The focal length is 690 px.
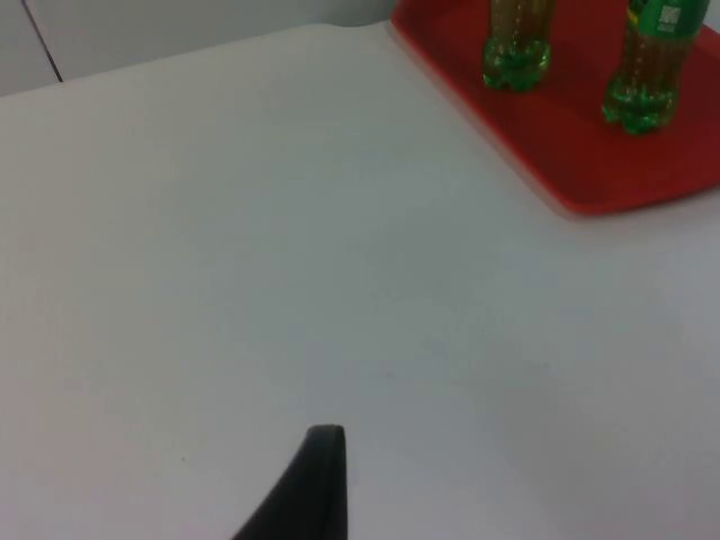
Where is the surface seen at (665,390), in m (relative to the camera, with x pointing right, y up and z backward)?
(0.190, -0.069, -0.439)

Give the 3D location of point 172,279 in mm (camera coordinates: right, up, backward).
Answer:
(-145, 2, -524)

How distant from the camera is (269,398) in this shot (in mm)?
452

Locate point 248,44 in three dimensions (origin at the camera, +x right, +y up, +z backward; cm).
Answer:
(-12.2, 24.9, -72.7)

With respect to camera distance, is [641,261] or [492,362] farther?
[641,261]

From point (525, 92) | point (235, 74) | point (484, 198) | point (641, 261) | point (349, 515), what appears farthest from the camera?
point (235, 74)

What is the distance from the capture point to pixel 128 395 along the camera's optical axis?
1.509ft

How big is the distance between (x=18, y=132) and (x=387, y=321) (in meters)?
0.414

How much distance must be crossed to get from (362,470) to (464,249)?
7.58 inches

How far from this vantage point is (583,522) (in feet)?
1.278

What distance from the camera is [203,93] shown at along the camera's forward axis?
67.5cm

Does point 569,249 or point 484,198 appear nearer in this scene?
point 569,249

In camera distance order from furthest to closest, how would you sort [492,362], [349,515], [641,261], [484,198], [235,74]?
1. [235,74]
2. [484,198]
3. [641,261]
4. [492,362]
5. [349,515]

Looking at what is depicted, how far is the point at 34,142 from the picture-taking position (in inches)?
25.21

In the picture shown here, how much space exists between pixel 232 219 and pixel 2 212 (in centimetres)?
19.6

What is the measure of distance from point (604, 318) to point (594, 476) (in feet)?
0.384

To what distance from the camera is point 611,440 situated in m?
0.420

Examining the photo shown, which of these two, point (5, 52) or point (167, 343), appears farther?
point (5, 52)

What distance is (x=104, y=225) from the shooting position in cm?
56.5

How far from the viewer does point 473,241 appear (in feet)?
1.738

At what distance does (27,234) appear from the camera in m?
0.563

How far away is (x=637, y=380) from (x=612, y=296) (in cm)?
6.9

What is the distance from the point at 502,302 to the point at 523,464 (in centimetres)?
12.2
